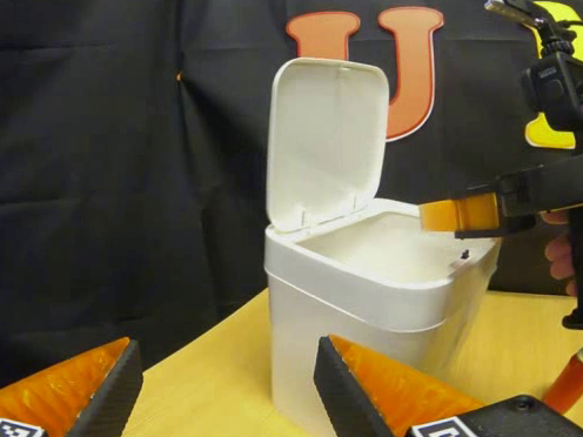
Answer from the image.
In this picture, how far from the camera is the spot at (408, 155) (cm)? ~66.2 centimetres
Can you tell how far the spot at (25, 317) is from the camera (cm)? ~67.7 centimetres
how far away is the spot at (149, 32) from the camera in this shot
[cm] ~69.0 centimetres
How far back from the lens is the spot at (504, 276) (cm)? ~67.1 centimetres
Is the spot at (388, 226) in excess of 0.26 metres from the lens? yes
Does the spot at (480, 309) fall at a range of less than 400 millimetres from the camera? no
